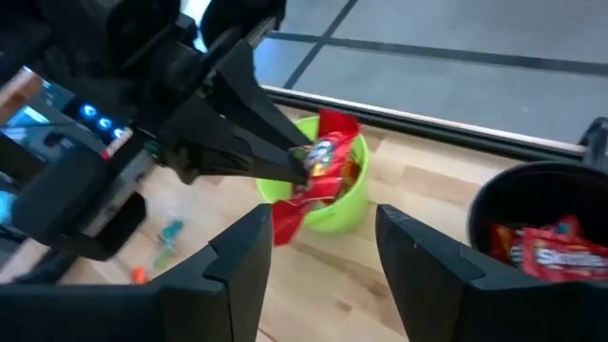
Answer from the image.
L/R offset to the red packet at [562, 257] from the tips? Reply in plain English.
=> I'd say 24.1 cm right.
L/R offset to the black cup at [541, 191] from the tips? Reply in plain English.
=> I'd say 23.8 cm right.
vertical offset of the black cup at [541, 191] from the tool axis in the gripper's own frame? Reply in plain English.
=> Go 7.7 cm down.
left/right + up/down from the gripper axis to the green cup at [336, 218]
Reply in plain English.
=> Go 3.0 cm right and 13.3 cm down.
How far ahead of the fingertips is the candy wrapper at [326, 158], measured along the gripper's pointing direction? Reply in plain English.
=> Looks like 3.6 cm.
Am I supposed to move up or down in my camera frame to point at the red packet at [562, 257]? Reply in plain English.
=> It's down.
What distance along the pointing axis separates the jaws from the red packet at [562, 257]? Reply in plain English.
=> Approximately 15.3 cm.
